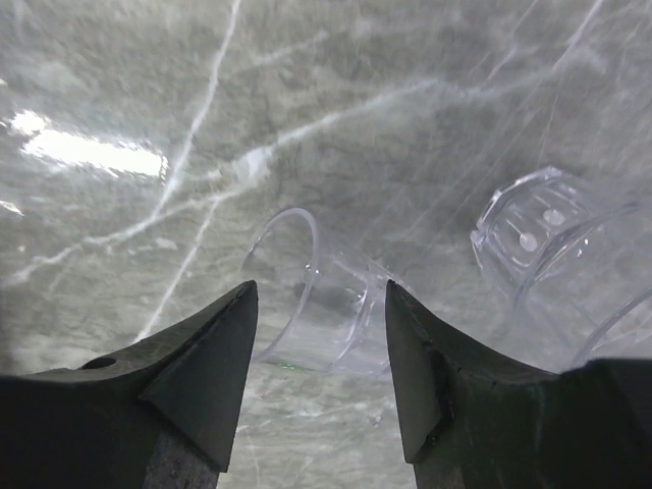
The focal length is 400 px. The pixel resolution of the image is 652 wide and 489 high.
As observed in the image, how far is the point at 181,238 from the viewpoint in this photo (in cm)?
17.9

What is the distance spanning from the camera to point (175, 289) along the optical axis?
0.19 meters

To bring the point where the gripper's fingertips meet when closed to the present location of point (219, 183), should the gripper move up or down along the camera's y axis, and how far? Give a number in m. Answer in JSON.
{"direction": "up", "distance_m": 0.043}

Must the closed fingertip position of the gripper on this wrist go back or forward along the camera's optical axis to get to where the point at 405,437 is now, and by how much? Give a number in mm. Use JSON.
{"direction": "back", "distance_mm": 48}

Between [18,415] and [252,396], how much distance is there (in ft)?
0.68

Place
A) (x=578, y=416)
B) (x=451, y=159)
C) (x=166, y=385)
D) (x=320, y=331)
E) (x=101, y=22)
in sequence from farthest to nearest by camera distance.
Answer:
(x=320, y=331), (x=451, y=159), (x=101, y=22), (x=166, y=385), (x=578, y=416)

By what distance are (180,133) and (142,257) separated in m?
0.06

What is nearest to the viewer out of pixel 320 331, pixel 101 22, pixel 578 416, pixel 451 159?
pixel 578 416

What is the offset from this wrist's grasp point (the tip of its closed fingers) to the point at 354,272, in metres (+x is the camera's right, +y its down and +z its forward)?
(0.015, -0.003, 0.050)

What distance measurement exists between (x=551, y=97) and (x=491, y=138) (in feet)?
0.10

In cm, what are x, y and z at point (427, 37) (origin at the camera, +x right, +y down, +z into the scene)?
(3.5, -7.7, 15.0)

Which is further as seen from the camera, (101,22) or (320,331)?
(320,331)

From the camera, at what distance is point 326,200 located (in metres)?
0.18

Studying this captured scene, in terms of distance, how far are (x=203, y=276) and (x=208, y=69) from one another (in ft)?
0.30

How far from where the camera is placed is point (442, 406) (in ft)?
0.23

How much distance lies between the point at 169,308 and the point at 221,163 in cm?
8.0

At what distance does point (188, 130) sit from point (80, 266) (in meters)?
0.08

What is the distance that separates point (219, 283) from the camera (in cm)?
19.3

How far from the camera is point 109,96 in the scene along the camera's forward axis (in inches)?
5.77

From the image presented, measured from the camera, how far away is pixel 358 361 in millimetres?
231

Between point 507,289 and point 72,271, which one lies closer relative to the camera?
point 72,271

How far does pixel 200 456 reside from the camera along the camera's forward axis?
87 millimetres

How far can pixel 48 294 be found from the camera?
18.5 centimetres

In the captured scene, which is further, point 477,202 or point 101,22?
point 477,202

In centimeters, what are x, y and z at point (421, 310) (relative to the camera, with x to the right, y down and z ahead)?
(2.4, 1.9, 11.1)

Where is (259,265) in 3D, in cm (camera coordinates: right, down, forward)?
(-3.5, 1.1, 19.1)

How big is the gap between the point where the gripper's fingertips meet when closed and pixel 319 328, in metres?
0.07
